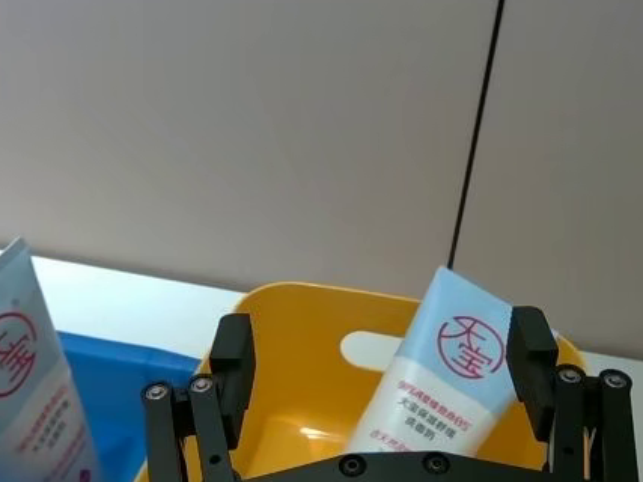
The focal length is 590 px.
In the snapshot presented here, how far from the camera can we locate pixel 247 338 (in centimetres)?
16.9

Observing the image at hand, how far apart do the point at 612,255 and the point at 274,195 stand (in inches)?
10.28

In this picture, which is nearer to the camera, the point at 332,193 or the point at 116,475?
the point at 116,475

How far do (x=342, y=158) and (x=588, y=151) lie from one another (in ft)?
0.56

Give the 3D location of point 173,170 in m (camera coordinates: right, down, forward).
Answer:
(-0.115, -0.055, 0.476)

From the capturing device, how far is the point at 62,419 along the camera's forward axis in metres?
0.30

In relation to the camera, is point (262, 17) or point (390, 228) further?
point (390, 228)

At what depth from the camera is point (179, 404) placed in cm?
14.9

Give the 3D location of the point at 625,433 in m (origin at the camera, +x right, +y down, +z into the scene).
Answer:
(0.073, 0.046, 0.135)

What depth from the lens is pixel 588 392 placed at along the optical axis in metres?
0.14

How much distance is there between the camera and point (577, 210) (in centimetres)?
41.7

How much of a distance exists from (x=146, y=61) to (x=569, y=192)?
31.2cm

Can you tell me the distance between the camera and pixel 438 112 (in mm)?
400

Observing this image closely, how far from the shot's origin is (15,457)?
0.27m

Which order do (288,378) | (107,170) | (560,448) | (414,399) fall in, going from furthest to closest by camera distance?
(107,170), (288,378), (414,399), (560,448)

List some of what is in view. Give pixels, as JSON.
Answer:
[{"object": "leaning tube", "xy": [440, 383]}]

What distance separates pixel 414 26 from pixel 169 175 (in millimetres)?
224

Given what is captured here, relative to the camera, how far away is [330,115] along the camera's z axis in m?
0.42
